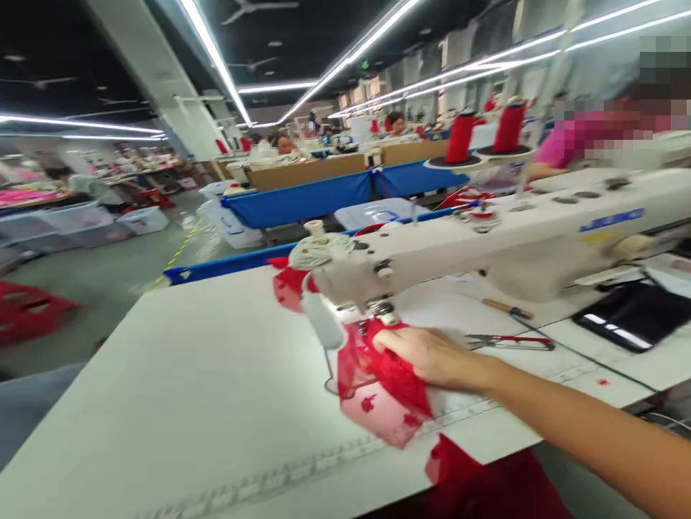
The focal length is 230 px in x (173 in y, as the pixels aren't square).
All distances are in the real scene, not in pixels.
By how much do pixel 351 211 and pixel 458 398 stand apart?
1.115 meters

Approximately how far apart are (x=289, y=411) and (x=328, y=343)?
178 millimetres

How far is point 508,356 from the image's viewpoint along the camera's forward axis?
296 millimetres

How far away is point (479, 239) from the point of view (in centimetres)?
23.2

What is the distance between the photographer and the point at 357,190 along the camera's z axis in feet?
5.560

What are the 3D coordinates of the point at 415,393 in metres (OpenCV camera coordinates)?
(0.080, 0.201, 0.258)

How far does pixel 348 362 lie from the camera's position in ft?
1.092

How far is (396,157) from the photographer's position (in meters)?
1.657

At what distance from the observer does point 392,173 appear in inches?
69.25

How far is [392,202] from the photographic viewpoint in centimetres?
132.0

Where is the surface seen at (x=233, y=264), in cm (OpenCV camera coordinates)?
(-32.5, 1.7, 69.0)

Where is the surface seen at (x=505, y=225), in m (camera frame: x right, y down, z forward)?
(0.176, -0.050, 0.240)

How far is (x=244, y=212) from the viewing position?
5.060 ft

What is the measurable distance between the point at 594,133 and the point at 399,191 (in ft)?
3.740

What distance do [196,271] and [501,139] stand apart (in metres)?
0.899

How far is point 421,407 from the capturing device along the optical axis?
0.254 metres

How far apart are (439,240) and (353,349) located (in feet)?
0.825
